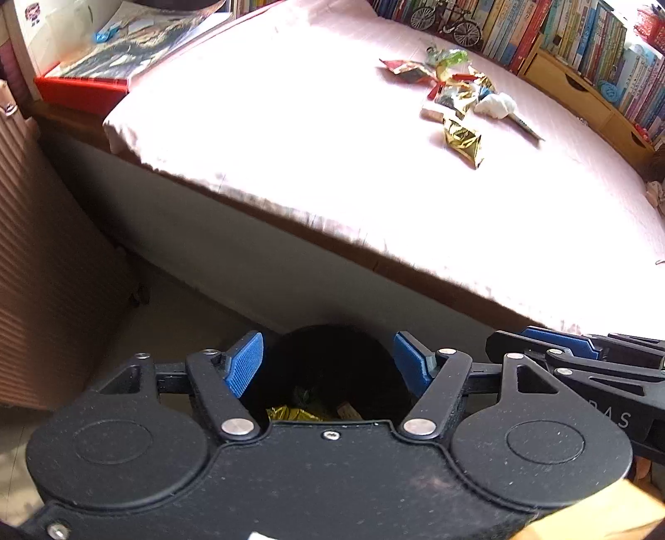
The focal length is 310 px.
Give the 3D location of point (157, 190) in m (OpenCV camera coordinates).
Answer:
(-0.264, -0.109, 0.414)

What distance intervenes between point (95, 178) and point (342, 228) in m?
0.553

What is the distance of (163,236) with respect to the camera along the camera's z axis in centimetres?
57.3

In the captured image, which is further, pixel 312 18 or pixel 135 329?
pixel 135 329

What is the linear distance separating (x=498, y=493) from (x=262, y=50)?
48.7 cm

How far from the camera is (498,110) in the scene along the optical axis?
1.143ft

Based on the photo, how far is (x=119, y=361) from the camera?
724 millimetres

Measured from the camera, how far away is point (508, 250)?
26.6 centimetres

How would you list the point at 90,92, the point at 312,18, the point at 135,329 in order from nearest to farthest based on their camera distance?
the point at 90,92, the point at 312,18, the point at 135,329

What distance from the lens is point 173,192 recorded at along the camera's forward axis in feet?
1.297

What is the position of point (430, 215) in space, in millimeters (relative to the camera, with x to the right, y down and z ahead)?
(90, -42, 267)

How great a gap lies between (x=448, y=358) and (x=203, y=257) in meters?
0.549

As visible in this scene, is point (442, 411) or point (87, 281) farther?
point (87, 281)

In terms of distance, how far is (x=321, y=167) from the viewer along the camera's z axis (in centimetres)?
27.3

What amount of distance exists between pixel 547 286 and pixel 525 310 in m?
0.047

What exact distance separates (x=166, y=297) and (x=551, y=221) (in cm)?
93.7

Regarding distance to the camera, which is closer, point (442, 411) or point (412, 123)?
point (442, 411)

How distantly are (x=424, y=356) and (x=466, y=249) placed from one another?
7.21 inches

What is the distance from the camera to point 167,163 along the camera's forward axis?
255 millimetres

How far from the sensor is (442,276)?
24.3 centimetres

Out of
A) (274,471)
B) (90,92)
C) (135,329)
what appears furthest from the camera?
(135,329)

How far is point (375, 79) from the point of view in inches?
14.20

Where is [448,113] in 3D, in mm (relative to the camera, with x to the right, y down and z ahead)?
(144, -181, 328)
